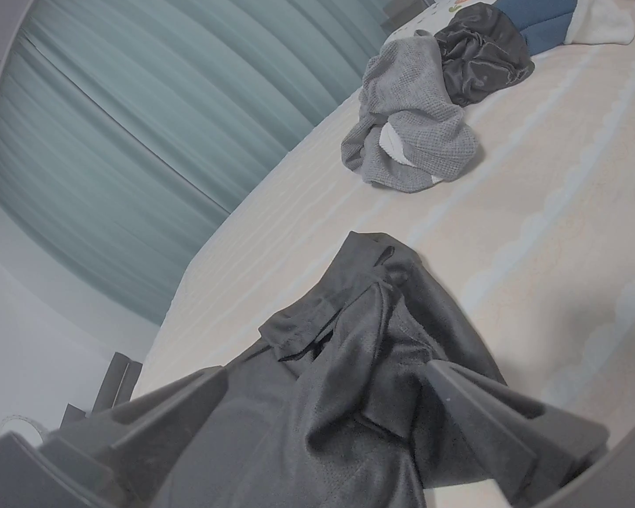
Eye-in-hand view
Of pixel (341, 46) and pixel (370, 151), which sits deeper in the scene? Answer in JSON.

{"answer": "pixel (341, 46)"}

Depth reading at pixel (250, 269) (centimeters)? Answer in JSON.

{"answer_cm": 42.4}

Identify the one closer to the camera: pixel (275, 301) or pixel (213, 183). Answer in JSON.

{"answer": "pixel (275, 301)"}

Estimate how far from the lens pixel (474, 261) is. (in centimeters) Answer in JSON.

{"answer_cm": 13.5}

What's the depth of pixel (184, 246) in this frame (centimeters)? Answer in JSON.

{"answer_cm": 157.3}

